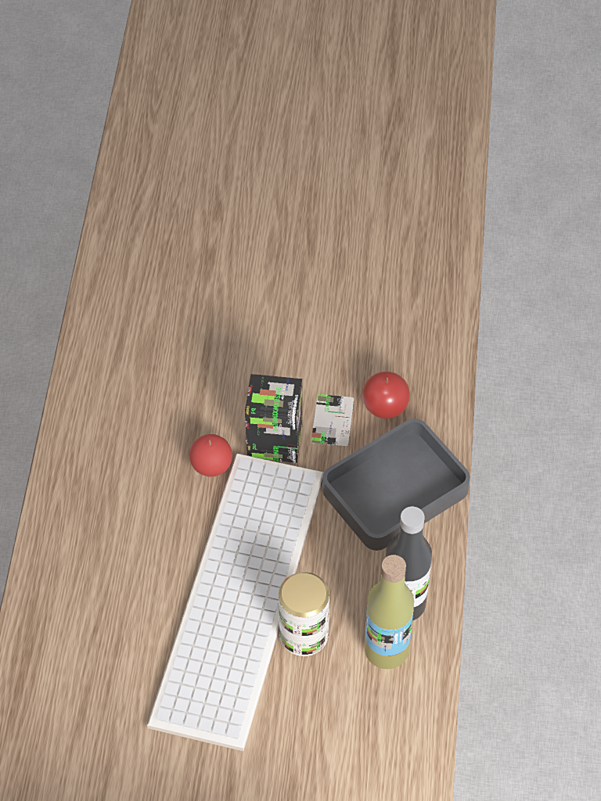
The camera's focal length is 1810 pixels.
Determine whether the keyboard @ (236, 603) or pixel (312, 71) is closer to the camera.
keyboard @ (236, 603)
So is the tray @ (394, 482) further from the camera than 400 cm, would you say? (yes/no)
No
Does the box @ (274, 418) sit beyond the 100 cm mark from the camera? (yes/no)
Yes
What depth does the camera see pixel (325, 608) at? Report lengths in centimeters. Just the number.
234
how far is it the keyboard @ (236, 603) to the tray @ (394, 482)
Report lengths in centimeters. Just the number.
30
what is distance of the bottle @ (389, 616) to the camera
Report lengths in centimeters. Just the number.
229
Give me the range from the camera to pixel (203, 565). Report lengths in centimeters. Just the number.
248
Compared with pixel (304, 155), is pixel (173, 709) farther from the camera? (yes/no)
No
